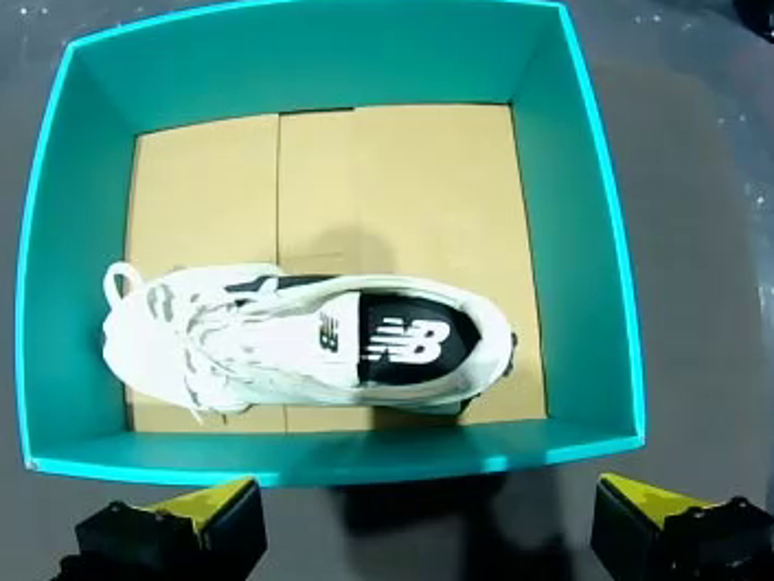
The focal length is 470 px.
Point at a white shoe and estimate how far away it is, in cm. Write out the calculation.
Position in the image: (312, 343)
Edges: (309, 277), (309, 406)
Apparent size = 406 − 277 = 129 px
Actual size ≈ 7.6 cm
Depth = focal length × actual size / apparent size = 470 × 7.6 / 129 = 27.7 cm
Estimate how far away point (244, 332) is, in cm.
25.9
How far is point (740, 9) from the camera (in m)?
1.427
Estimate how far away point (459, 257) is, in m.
0.376
